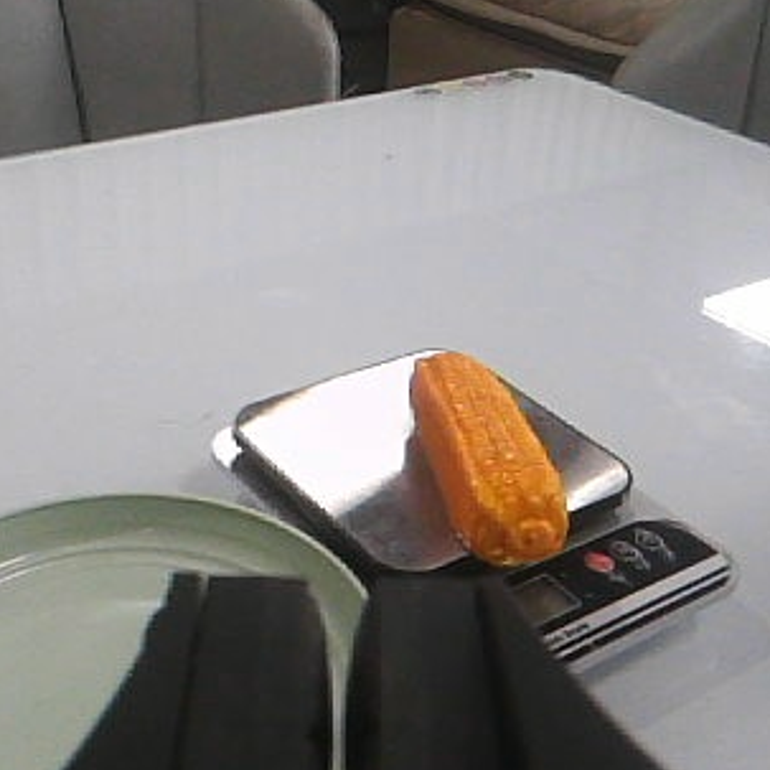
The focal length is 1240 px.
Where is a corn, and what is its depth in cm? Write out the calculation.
Position in the image: (501, 486)
Edge pixels: (435, 476), (537, 437)
Size in pixels = √((537 - 435)² + (476 - 437)²) = 109 px
True size ≈ 4.3 cm
Distance = focal length × true size / size in pixels = 1240 × 4.3 / 109 = 48.9 cm
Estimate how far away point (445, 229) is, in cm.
85.6
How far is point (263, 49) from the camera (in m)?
1.27
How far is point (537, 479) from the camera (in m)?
0.47
